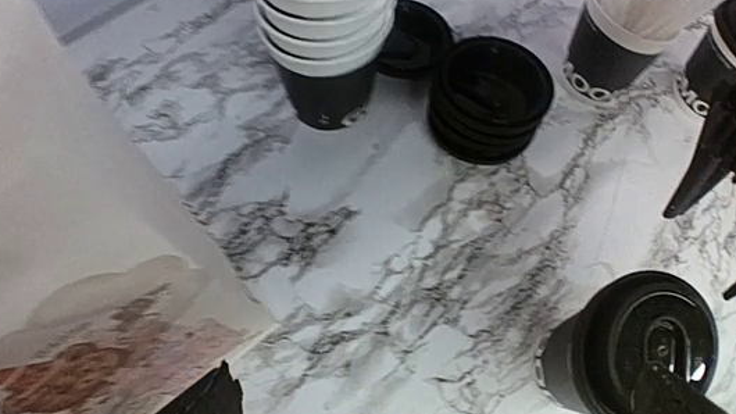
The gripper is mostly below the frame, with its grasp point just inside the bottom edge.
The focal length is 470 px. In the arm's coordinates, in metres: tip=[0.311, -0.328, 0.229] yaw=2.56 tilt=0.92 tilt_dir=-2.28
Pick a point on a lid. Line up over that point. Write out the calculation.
Lid: at (418, 40)
Going straight down, the gripper lands at: (381, 387)
Offset right in the image: about 0.024 m
Offset up in the image: about 0.297 m
Image right, in the arm's axes = (cos(yaw), sin(yaw)) = (cos(2.56), sin(2.56)) = (-0.836, 0.549)
Image up, in the arm's axes = (-sin(yaw), cos(yaw)) = (-0.549, -0.836)
Move = offset right * image right + offset up * image up = 0.024 * (-0.836, 0.549) + 0.297 * (-0.549, -0.836) = (-0.183, -0.235) m
New position = tip + move = (0.311, -0.328) + (-0.183, -0.235) = (0.128, -0.563) m
Length of the move = sqrt((-0.183)^2 + (-0.235)^2) = 0.298 m
Lined up to begin with (within 0.02 m)? 0.298 >= 0.02, so no
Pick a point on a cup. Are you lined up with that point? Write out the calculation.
Cup: at (607, 56)
Going straight down, the gripper lands at: (381, 387)
Offset right in the image: about 0.168 m
Offset up in the image: about 0.238 m
Image right, in the arm's axes = (cos(yaw), sin(yaw)) = (cos(2.56), sin(2.56)) = (-0.836, 0.549)
Image up, in the arm's axes = (-sin(yaw), cos(yaw)) = (-0.549, -0.836)
Move = offset right * image right + offset up * image up = 0.168 * (-0.836, 0.549) + 0.238 * (-0.549, -0.836) = (-0.271, -0.107) m
New position = tip + move = (0.311, -0.328) + (-0.271, -0.107) = (0.040, -0.435) m
Length of the move = sqrt((-0.271)^2 + (-0.107)^2) = 0.291 m
Lined up (within 0.02 m)? 0.291 >= 0.02, so no
